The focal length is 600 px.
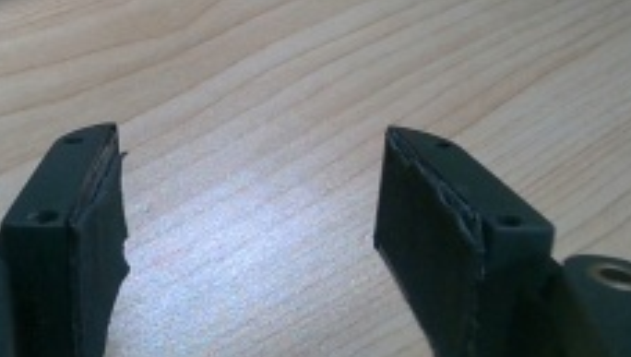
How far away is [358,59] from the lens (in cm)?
18.9

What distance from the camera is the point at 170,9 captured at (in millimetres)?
178

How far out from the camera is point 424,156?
3.92 inches

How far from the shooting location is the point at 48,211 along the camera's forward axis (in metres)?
0.075

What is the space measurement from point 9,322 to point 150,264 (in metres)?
0.073

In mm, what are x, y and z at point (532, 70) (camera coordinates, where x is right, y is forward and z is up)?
(69, 209, 35)

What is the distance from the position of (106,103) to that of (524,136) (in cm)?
12.3

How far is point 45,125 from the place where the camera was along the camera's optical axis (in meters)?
0.144

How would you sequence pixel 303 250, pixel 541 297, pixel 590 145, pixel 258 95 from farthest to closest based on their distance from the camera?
pixel 590 145 → pixel 258 95 → pixel 303 250 → pixel 541 297

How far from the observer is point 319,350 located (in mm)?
136

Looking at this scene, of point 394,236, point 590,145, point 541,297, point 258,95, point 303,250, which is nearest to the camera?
point 541,297

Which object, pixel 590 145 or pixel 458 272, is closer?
pixel 458 272

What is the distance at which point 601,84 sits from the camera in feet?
0.708

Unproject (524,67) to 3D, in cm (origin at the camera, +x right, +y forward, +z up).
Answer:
(6.6, 20.9, 3.6)

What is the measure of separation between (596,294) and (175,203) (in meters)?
0.097

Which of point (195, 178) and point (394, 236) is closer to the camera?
point (394, 236)

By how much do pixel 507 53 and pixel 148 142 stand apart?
0.125m

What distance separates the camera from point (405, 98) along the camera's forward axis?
0.186m

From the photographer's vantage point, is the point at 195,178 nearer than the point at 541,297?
No

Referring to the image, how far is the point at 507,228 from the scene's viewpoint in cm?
8.1

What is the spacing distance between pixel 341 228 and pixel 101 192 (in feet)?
0.260

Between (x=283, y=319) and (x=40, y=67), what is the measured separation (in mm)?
92

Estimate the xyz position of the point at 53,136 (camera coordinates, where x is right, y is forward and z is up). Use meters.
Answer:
(-0.066, 0.143, 0.011)
